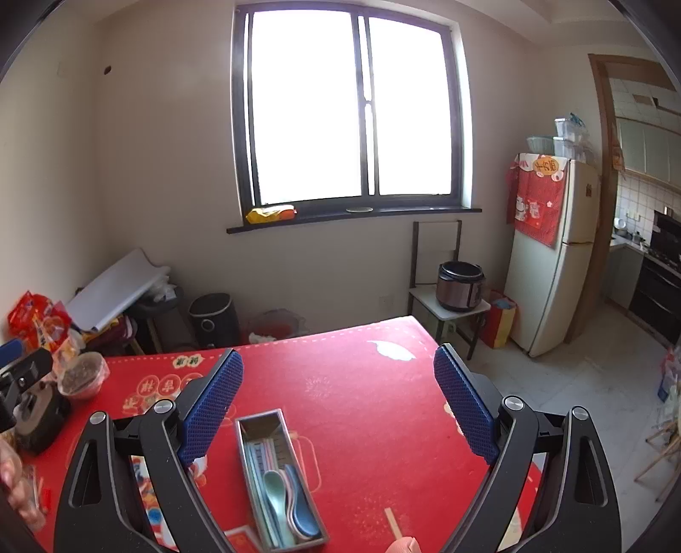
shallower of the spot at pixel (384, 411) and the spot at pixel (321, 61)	spot at pixel (384, 411)
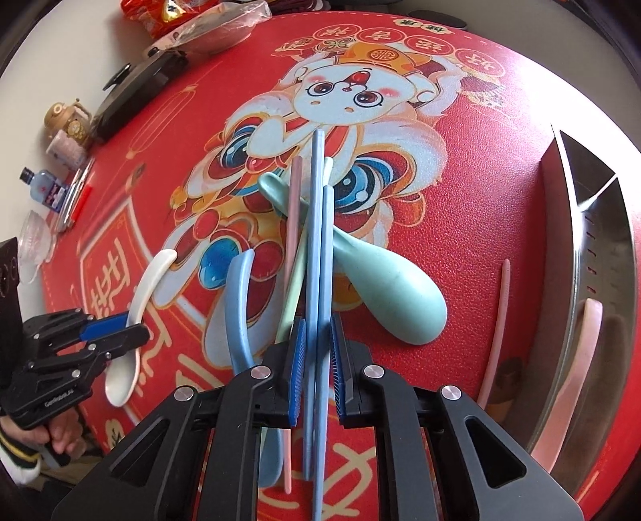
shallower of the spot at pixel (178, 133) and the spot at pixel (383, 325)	spot at pixel (383, 325)
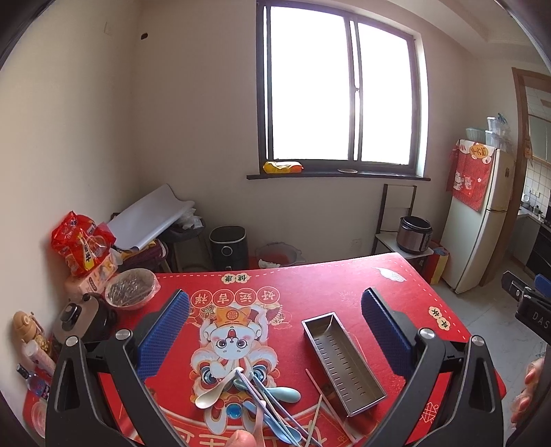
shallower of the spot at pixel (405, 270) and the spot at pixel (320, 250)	spot at pixel (405, 270)
